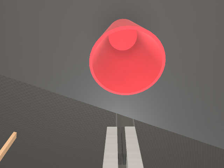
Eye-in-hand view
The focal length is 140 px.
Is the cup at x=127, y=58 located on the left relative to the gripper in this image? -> No.
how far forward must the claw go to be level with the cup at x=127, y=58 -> 132 millimetres.
